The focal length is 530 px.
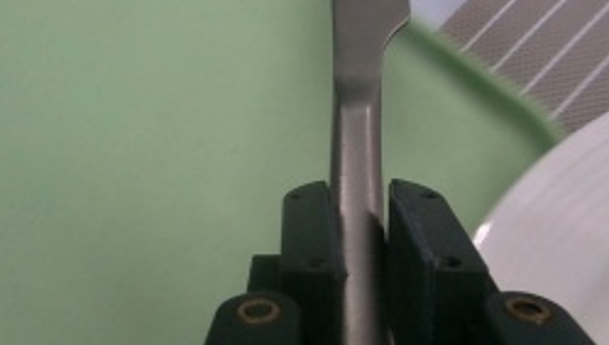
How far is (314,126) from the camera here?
0.188m

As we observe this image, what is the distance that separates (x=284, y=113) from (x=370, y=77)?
0.056 metres

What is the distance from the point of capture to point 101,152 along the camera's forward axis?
0.198 meters

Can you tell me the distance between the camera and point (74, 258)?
0.610ft

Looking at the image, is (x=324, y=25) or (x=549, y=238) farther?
(x=324, y=25)

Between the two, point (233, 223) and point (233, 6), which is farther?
point (233, 6)

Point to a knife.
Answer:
(360,86)

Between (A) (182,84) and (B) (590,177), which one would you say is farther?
(A) (182,84)

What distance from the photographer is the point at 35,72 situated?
21.5 cm

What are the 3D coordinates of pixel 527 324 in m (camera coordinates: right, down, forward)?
(0.028, 0.019, 0.067)

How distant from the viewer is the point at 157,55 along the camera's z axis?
0.208 m

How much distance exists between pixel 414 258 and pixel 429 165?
100 millimetres

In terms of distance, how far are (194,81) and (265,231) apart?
0.213 feet

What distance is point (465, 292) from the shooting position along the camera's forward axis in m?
0.074

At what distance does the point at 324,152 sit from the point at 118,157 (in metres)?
0.076

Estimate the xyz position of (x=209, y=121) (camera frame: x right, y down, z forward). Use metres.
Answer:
(-0.035, -0.019, 0.195)

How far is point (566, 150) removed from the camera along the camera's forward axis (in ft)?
0.445

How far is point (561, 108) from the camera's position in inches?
6.93
